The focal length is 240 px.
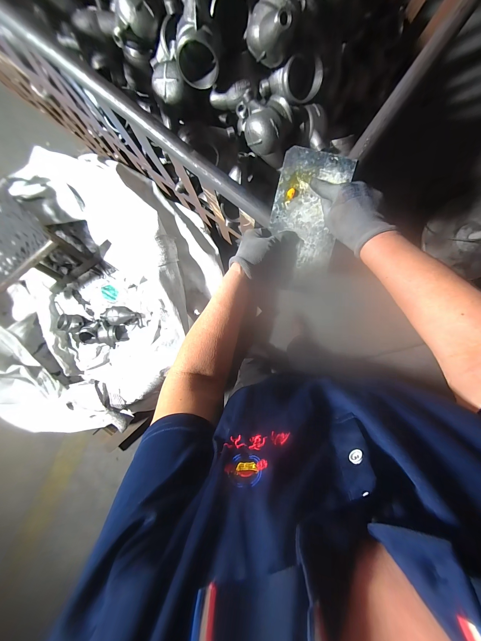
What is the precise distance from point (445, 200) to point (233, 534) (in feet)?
4.636

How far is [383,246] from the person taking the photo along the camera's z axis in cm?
31.5

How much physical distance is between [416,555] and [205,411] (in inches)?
8.07

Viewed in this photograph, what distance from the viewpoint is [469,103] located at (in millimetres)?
1065

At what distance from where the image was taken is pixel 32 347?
1136 millimetres

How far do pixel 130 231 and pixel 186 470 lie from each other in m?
1.008

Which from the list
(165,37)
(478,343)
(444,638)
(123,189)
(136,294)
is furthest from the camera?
(136,294)

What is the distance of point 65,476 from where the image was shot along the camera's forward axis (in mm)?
1287

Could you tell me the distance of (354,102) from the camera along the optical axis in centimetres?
62.8

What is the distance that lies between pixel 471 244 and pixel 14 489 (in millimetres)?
2492

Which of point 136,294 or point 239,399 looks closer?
point 239,399

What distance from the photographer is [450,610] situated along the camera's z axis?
0.110 meters

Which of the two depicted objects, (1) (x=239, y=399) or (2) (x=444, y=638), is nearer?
(2) (x=444, y=638)

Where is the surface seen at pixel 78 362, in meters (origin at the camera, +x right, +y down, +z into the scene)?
(-0.743, 0.193, 1.114)

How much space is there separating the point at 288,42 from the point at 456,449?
666 millimetres

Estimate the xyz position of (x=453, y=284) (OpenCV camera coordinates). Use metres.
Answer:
(0.239, -0.040, 0.271)

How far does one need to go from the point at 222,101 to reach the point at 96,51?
0.285 m

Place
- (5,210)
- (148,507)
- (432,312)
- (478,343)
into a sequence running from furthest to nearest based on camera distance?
(5,210) → (432,312) → (478,343) → (148,507)

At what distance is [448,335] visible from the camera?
10.71 inches

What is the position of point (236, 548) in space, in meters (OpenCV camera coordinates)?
(-0.003, 0.139, 0.148)

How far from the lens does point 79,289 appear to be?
3.601ft

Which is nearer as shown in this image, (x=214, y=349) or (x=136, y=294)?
(x=214, y=349)

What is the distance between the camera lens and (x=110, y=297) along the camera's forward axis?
108.6 cm
